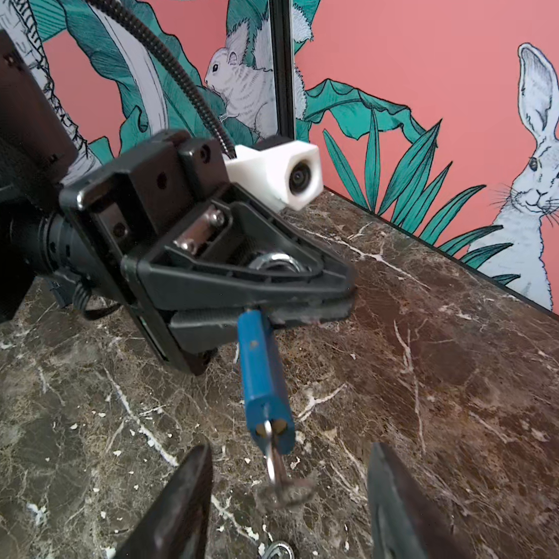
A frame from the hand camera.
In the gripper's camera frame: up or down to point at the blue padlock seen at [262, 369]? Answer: up
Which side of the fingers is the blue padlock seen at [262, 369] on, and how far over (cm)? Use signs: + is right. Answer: -0.7
